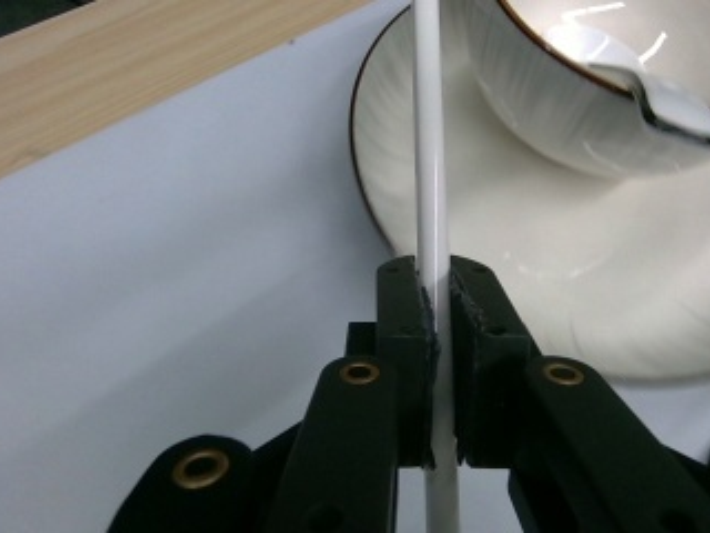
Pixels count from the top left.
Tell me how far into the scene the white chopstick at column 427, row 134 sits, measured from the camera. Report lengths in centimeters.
10.2
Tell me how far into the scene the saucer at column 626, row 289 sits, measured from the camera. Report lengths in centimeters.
17.6
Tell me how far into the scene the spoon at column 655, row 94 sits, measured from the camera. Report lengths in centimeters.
10.2
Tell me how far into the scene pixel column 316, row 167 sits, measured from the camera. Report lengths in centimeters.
19.9
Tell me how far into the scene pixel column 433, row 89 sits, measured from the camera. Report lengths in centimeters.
10.4
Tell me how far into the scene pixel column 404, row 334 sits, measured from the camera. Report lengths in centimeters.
7.7
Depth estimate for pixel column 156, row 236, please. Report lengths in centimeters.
18.6
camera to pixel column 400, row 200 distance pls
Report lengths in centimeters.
18.0
